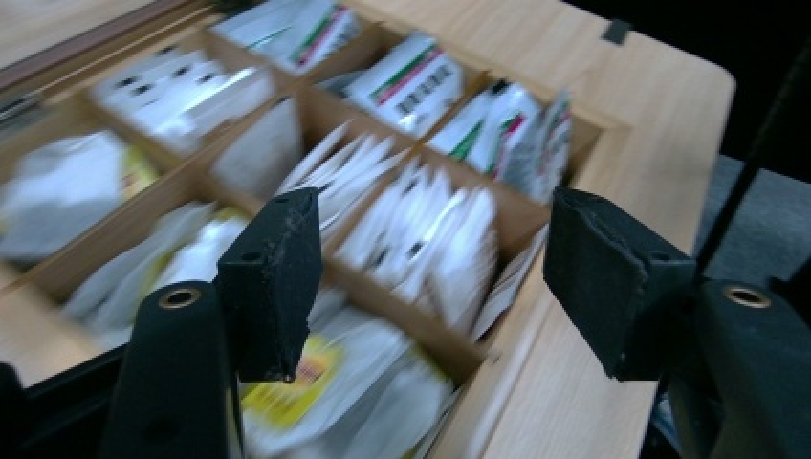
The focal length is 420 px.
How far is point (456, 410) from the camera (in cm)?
13.0
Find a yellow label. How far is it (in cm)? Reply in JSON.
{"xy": [280, 400], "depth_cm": 12.8}
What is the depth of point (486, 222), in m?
0.18
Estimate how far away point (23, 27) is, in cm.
31.5
